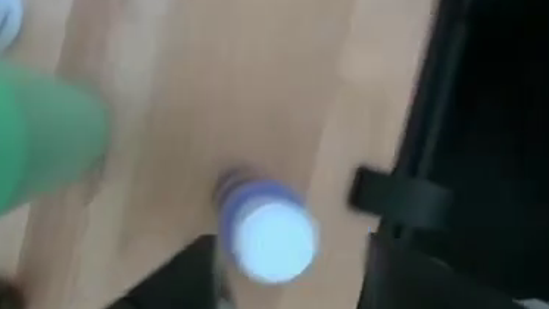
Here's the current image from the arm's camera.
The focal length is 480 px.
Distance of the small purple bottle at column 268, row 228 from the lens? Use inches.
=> 6.1 inches
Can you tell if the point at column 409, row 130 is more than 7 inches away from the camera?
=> yes
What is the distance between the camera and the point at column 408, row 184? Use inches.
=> 10.4 inches
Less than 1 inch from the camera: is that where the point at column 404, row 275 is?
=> no
